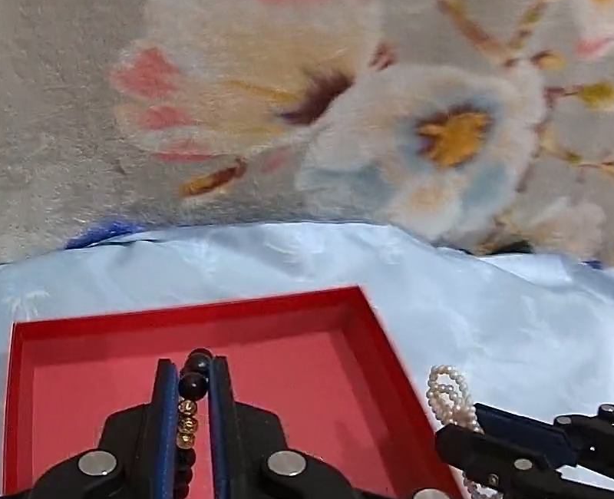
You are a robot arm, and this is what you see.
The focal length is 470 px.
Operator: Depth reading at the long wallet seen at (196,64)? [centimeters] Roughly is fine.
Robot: I don't see the long wallet anywhere in the frame.
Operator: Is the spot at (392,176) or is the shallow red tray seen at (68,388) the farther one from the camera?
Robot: The spot at (392,176), it's more distant.
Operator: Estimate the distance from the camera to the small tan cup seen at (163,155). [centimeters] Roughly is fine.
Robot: I can't answer that: there isn't a small tan cup in the photo.
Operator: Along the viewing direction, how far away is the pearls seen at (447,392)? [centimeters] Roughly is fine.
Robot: That's 21 centimetres.
